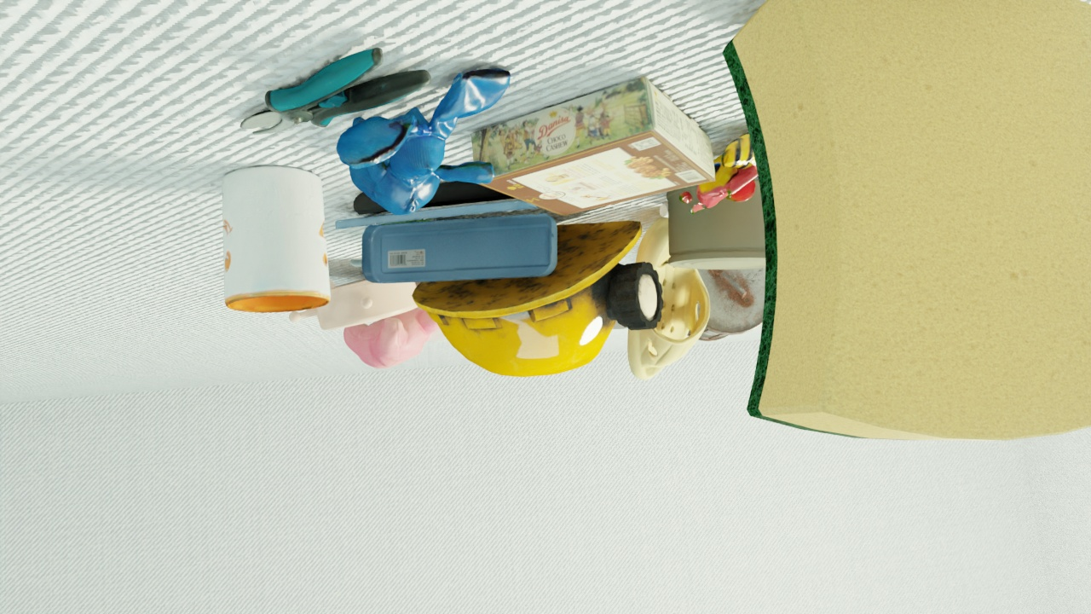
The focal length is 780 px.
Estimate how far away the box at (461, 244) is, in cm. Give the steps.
Opposite edges: (361, 247), (557, 240)
True span across the line of sight ~ 18.3 cm
Span in the image = sqrt((557 - 361)**2 + (247 - 240)**2) = 196 px
Depth = focal length * true span / span in the image = 780 * 18.3 / 196 = 72.8 cm
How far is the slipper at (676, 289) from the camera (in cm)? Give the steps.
Opposite edges: (664, 218), (645, 380)
True span across the line of sight ~ 19.6 cm
Span in the image = sqrt((664 - 645)**2 + (380 - 218)**2) = 163 px
Depth = focal length * true span / span in the image = 780 * 19.6 / 163 = 93.8 cm
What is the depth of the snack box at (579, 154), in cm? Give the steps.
Opposite edges: (485, 185), (702, 131)
True span across the line of sight ~ 17.4 cm
Span in the image = sqrt((702 - 485)**2 + (185 - 131)**2) = 224 px
Depth = focal length * true span / span in the image = 780 * 17.4 / 224 = 60.6 cm
